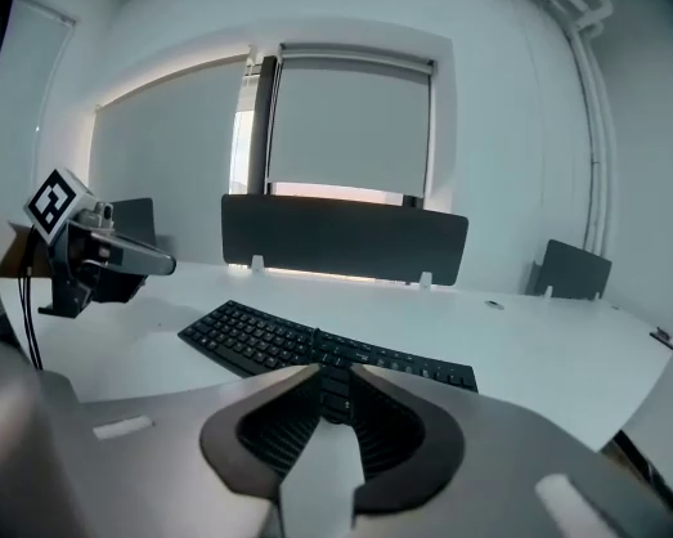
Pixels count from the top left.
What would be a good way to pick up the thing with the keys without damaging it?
Grip it gently by its edges and lift it level, keeping pressure off the keys.

Could you estimate how far the keyboard at (303, 343) is from the camera? A rough figure will do.
~0.27 meters

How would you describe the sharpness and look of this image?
Slightly soft, with wide-angle distortion

From point (306, 254), how far is point (205, 147)? A rough figure will do.
~0.69 meters

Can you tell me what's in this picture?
A gripper points at a black keyboard on a white desk, with dark divider panels, windows with lowered blinds behind, and another device carrying a black-and-white marker on the left.

For this image, is the camera closer to point (400, 137) or not, when compared with point (508, 228)?
No

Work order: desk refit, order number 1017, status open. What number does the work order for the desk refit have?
The desk refit's order number is 1017.

